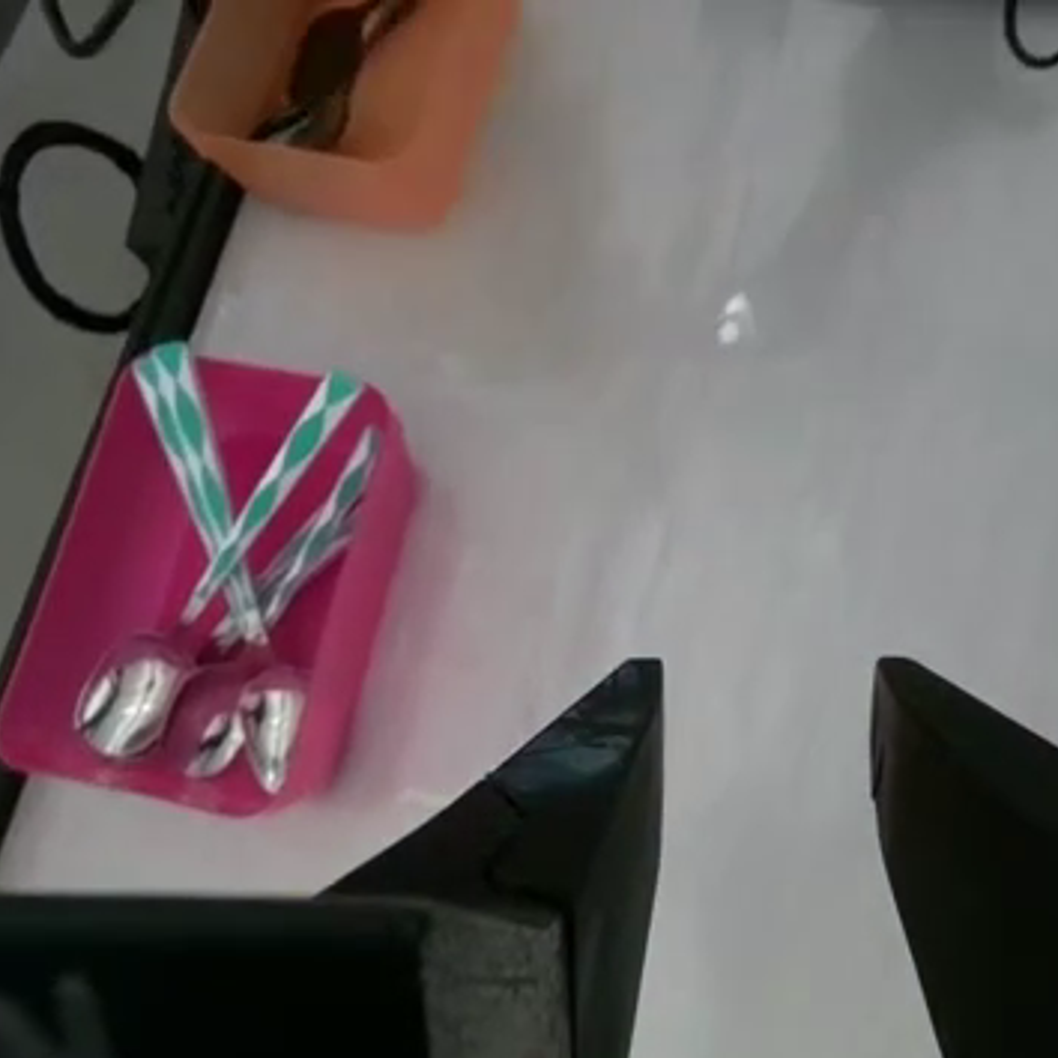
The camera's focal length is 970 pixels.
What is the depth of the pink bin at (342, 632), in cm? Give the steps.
Physical size ≈ 19.0 cm
Edges: (150, 795), (274, 370)
Size in the image = sqrt((274 - 150)^2 + (795 - 370)^2) = 443 px
Distance = focal length * physical size / size in the image = 970 * 19.0 / 443 = 41.6 cm
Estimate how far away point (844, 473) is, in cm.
46.0
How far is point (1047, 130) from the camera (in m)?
0.50
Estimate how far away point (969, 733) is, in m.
0.09
